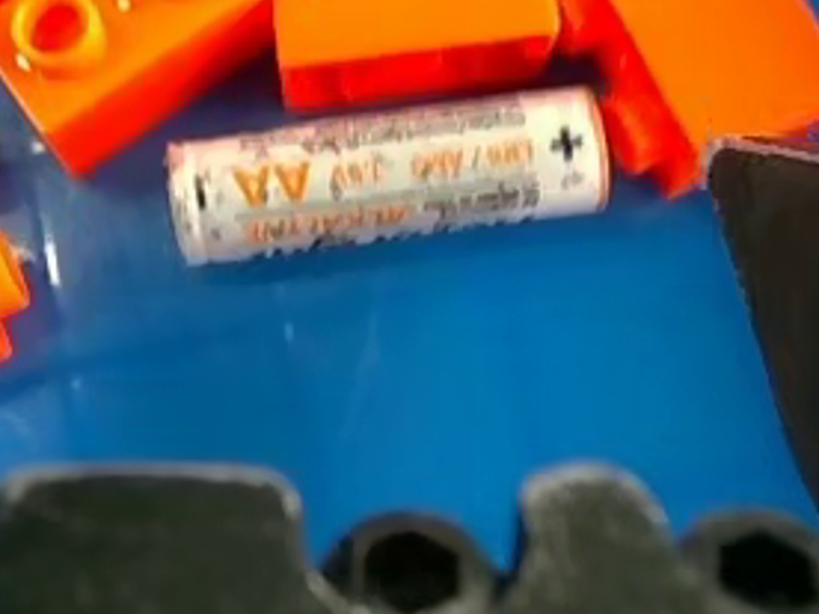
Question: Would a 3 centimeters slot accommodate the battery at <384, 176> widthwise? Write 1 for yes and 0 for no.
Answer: 1

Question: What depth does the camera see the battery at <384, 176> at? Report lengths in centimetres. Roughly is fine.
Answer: Roughly 13 centimeters.

